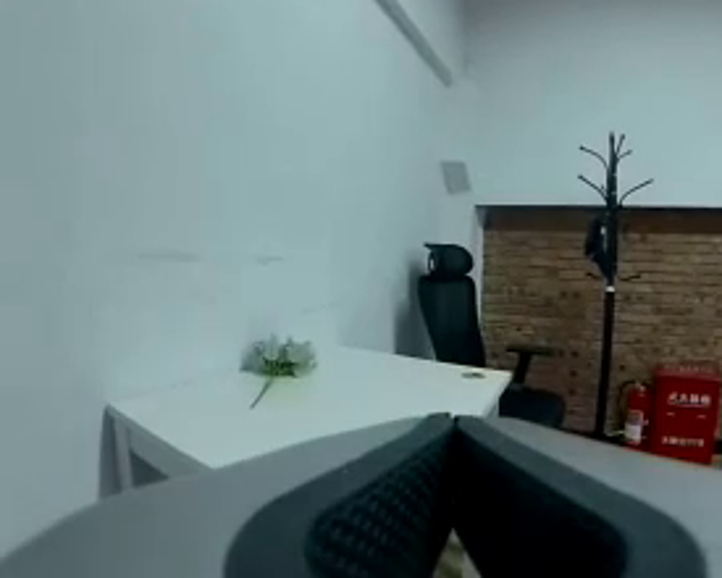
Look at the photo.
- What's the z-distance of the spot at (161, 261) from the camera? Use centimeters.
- Close to 86 cm.
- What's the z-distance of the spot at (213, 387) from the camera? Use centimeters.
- Close to 94 cm.
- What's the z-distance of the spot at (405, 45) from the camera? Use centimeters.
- Close to 169 cm.
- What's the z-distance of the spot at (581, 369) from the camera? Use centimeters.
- Close to 219 cm.
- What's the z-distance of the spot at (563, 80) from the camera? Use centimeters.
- Close to 198 cm.
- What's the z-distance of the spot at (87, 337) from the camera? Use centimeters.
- Close to 73 cm.
